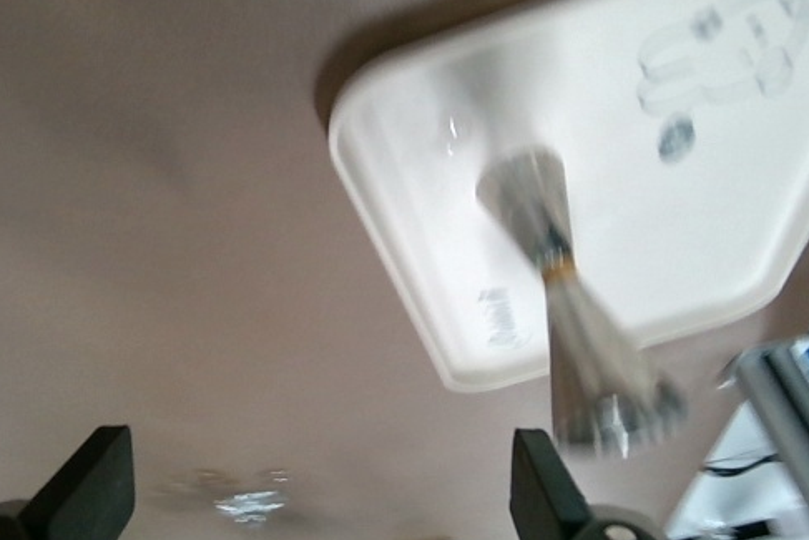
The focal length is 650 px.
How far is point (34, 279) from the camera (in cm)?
28.8
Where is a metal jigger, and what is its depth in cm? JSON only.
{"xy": [613, 399], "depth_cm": 21.0}
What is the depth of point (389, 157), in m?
0.260
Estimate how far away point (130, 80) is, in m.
0.212
